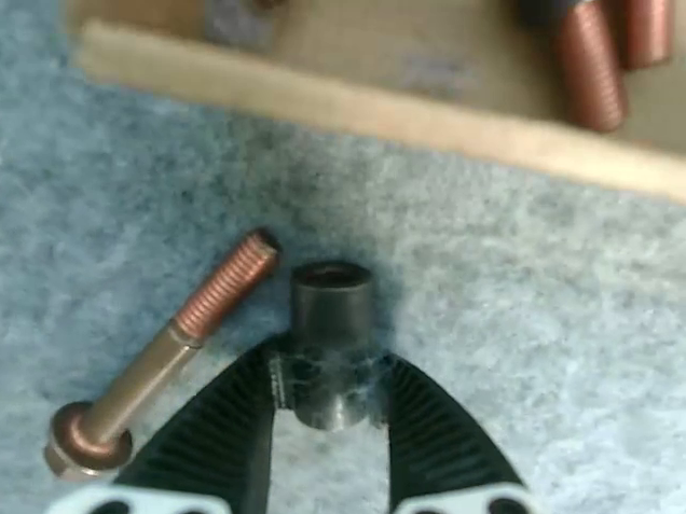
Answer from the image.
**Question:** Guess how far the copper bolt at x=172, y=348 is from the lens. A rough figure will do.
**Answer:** 11 cm.

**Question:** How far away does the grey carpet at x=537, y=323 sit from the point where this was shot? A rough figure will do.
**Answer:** 11 cm.

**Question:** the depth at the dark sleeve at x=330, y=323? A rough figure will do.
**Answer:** 10 cm.

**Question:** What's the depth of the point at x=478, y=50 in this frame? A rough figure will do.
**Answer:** 10 cm.

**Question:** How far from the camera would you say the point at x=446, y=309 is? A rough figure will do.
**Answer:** 11 cm.

